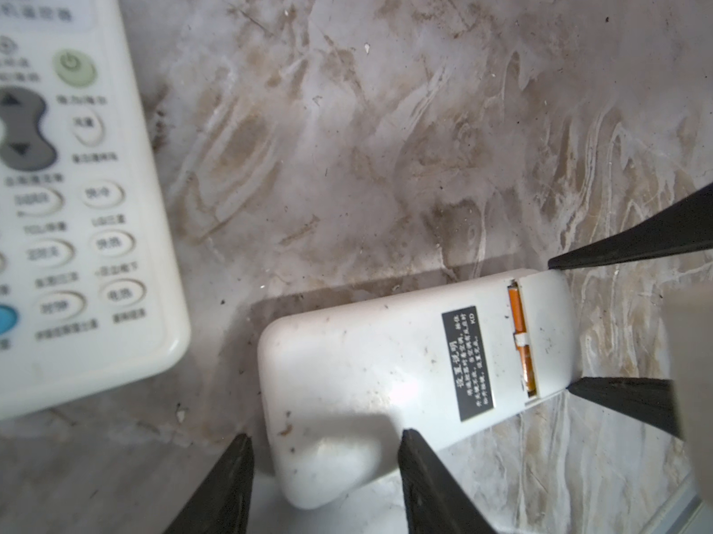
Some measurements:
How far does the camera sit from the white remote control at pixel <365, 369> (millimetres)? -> 98
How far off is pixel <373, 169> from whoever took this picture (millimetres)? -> 131
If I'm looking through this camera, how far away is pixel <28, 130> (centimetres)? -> 6.2
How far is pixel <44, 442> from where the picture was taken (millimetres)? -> 72
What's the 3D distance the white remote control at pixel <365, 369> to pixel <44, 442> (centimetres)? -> 9.3
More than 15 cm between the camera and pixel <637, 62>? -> Yes
